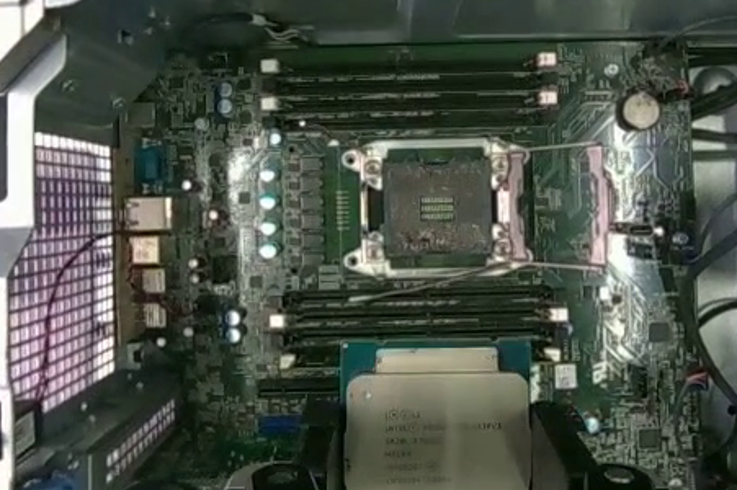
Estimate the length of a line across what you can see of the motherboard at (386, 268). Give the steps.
Physical size ≈ 29.6 cm
Endpoints: (128, 268), (677, 268)
Size in the image = 677 - 128 = 549 px
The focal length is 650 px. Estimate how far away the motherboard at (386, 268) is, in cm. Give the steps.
Distance = focal length × physical size / size in the image = 650 × 29.6 / 549 = 35.0 cm
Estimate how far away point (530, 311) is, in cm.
35.3
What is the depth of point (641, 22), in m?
0.322
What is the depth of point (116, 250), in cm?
32.3
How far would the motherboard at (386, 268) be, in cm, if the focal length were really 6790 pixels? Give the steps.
Distance = focal length × physical size / size in the image = 6790 × 29.6 / 549 = 366.1 cm
